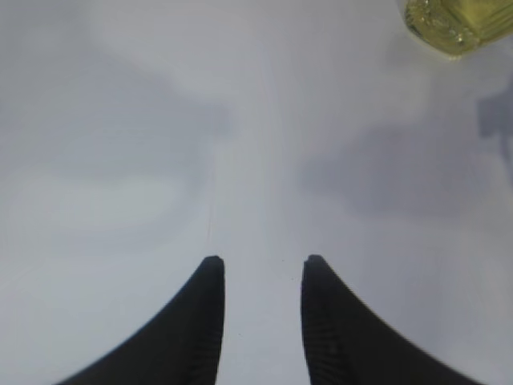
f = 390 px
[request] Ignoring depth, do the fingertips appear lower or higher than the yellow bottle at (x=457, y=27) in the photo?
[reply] lower
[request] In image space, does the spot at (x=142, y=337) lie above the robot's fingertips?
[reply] no
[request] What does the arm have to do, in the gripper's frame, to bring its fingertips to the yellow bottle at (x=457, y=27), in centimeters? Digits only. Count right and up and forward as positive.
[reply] [+13.4, +7.2, +19.3]
